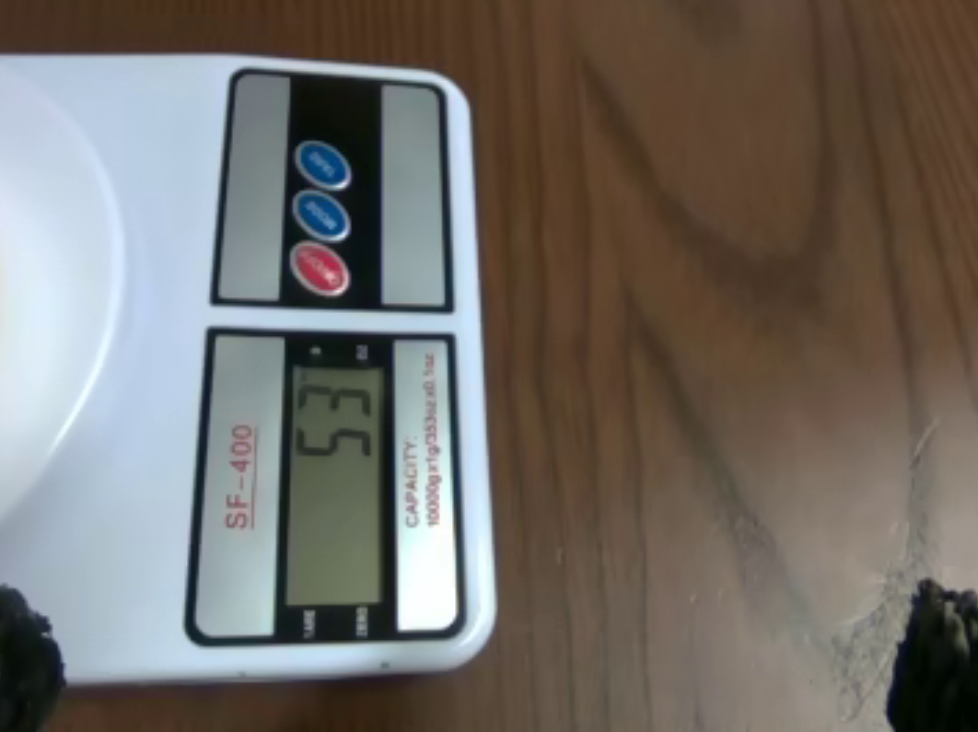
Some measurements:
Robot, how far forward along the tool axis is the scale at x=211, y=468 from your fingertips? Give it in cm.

~8.6 cm

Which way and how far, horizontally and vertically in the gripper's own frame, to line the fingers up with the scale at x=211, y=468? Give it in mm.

57 mm to the left, then 36 mm down

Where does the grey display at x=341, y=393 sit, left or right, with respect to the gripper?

left

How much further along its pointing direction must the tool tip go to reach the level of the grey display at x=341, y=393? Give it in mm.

~104 mm

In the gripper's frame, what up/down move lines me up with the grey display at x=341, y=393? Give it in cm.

2.8 cm down

